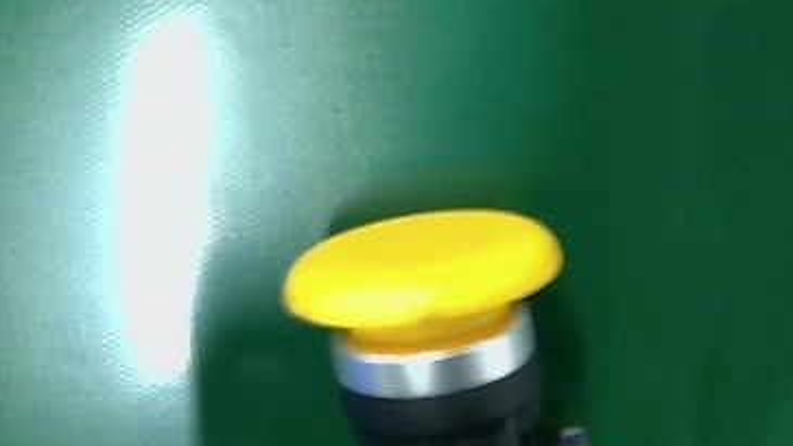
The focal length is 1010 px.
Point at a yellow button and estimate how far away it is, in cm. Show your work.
Location: (433, 278)
Opposite edges: (284, 297), (560, 266)
Size in the image = sqrt((560 - 284)^2 + (297 - 266)^2) = 278 px
True size ≈ 4.2 cm
Depth = focal length * true size / size in the image = 1010 * 4.2 / 278 = 15.3 cm
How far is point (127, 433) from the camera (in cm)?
17.3
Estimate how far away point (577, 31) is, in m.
0.163
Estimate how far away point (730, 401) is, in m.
0.174
